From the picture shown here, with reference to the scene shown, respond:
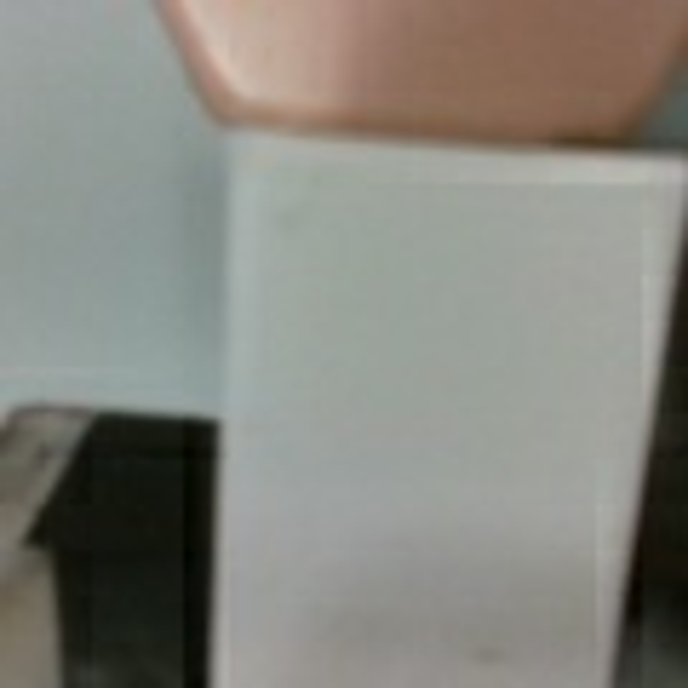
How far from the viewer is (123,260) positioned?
25.3cm

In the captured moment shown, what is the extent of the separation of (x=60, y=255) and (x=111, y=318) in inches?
0.90

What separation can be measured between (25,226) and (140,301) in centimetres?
3.7

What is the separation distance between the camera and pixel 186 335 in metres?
0.262

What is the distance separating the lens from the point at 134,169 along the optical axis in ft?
0.798

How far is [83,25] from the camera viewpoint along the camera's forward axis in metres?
0.234

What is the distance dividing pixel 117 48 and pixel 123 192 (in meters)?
0.037

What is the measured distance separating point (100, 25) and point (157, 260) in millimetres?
63

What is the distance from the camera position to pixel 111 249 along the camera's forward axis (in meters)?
0.252

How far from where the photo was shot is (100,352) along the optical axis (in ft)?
0.858

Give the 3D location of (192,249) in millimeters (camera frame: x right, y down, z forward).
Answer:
(-52, -35, 252)

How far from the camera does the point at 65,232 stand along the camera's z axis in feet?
0.817

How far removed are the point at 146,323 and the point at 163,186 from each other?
42 mm

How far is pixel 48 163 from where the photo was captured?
9.51 inches

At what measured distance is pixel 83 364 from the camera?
0.261 m

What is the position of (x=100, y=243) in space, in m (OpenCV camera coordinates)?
(-0.078, -0.037, 0.251)

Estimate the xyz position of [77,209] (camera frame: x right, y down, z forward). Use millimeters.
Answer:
(-83, -46, 247)
